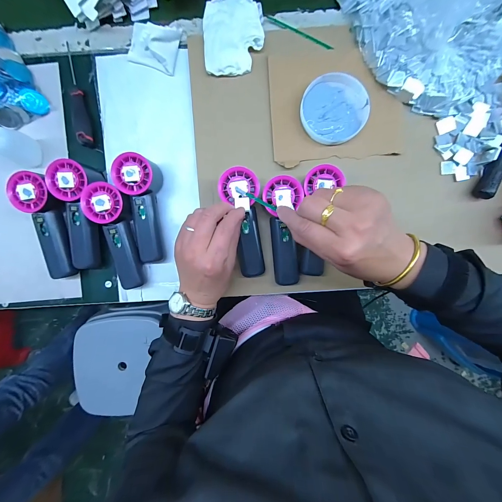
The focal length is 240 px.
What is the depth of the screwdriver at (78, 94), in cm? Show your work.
Edges: (66, 41), (87, 146)
Physical size parallel to the image plane ≈ 16.6 cm
Apparent size = √((87 - 66)² + (146 - 41)²) = 107 px
Distance from the camera = focal length · physical size / apparent size = 240 · 16.6 / 107 = 37.2 cm
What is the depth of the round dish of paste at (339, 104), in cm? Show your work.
Edges: (335, 72), (335, 145)
Physical size parallel to the image plane ≈ 11.2 cm
Apparent size = 145 - 72 = 73 px
Distance from the camera = focal length · physical size / apparent size = 240 · 11.2 / 73 = 36.8 cm
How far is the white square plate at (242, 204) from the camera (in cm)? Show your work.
Edges: (234, 203), (250, 203)
Physical size parallel to the image plane ≈ 2.2 cm
Apparent size = 250 - 234 = 16 px
Distance from the camera = focal length · physical size / apparent size = 240 · 2.2 / 16 = 33.0 cm
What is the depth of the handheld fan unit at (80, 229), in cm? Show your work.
Edges: (62, 158), (99, 267)
Physical size parallel to the image plane ≈ 17.6 cm
Apparent size = √((99 - 62)² + (267 - 158)²) = 115 px
Distance from the camera = focal length · physical size / apparent size = 240 · 17.6 / 115 = 36.7 cm
